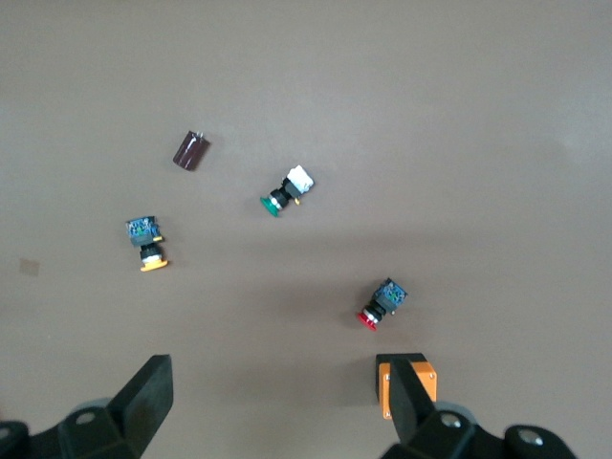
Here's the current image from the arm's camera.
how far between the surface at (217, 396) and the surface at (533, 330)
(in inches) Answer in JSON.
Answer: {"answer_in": 20.4}
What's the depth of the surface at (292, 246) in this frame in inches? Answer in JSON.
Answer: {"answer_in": 22.3}
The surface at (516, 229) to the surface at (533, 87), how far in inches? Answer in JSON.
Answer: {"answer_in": 8.2}
